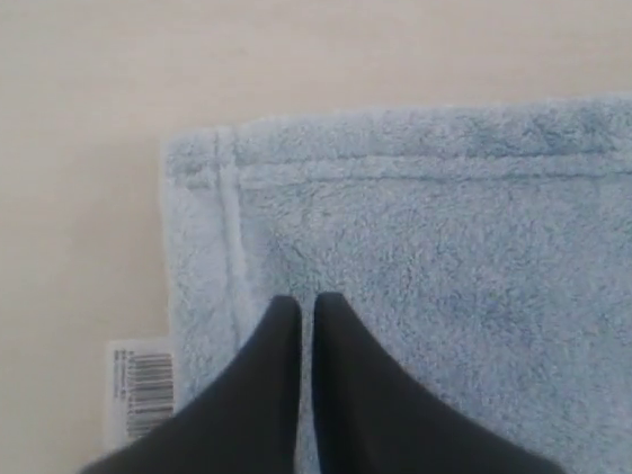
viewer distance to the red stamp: No red stamp in view.
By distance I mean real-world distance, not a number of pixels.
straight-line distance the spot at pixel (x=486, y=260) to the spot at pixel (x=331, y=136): 58 mm.
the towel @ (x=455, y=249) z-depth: 164 mm.
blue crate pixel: No blue crate in view.
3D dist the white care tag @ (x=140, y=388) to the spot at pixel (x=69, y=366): 23 mm.
